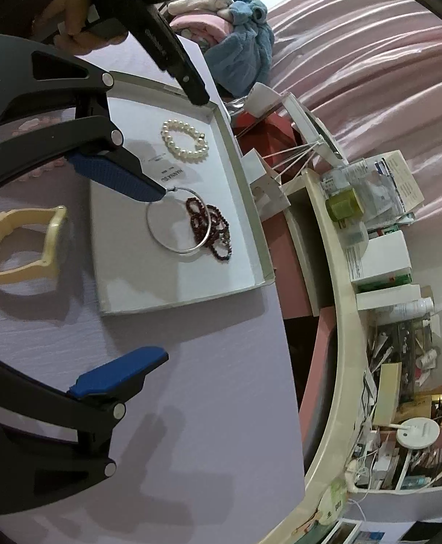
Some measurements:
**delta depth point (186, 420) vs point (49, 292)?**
4.0 cm.

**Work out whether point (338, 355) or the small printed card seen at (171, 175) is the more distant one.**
Point (338, 355).

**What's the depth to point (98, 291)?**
14.4 cm.

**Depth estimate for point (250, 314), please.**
25.8 cm.

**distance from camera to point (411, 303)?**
55.5 cm.

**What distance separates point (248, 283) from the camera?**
26.3 cm.

